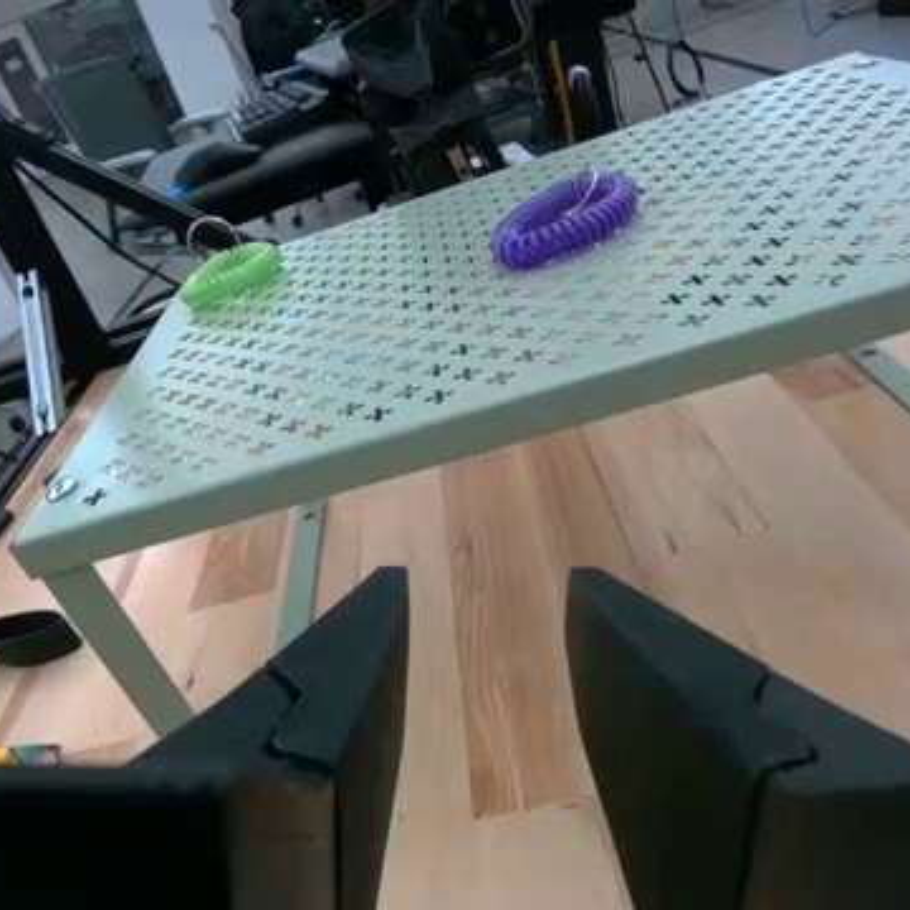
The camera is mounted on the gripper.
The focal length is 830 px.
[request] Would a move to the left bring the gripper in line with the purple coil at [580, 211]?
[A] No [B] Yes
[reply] A
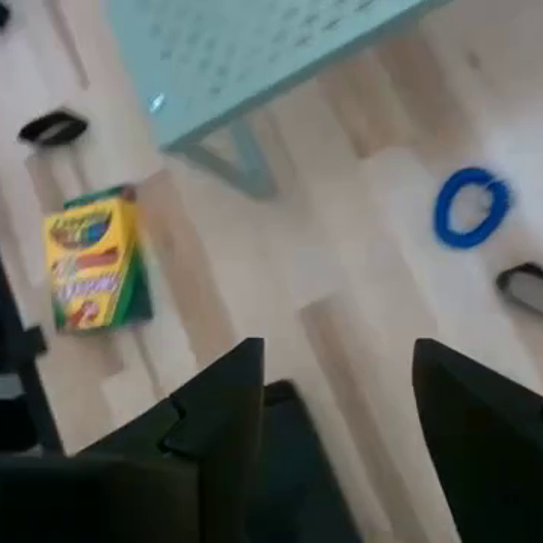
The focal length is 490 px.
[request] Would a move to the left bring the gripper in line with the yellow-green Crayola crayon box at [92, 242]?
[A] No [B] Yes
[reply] B
